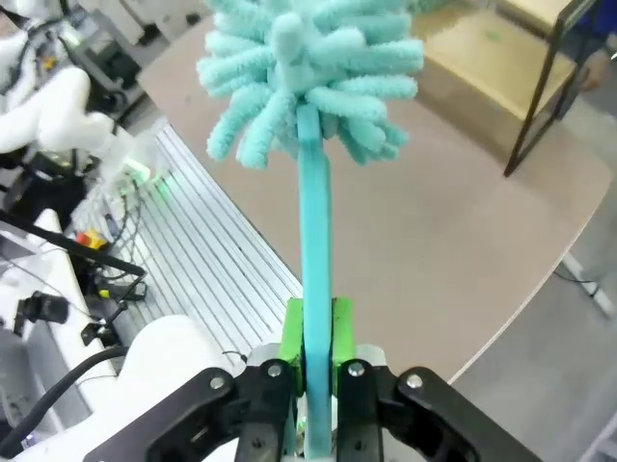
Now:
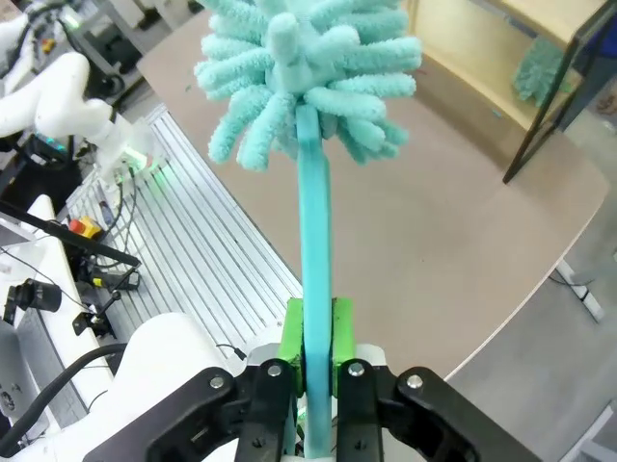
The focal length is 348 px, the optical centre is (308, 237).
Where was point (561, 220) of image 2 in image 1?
[564, 212]
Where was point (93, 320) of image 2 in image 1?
[102, 330]
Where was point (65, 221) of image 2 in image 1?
[71, 236]
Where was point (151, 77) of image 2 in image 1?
[152, 89]
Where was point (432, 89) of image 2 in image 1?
[428, 88]
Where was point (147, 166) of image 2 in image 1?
[150, 177]
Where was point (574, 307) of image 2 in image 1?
[583, 304]
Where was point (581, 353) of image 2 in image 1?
[593, 350]
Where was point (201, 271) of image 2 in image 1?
[206, 280]
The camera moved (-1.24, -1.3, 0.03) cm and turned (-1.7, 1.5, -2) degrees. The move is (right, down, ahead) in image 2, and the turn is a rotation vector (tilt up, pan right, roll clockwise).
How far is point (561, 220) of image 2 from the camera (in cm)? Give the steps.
In image 1: (564, 212)
Lens distortion: too large to triangulate
Depth: about 51.9 cm
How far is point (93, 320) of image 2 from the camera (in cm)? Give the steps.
In image 1: (102, 330)
Lens distortion: too large to triangulate
Depth: about 74.7 cm
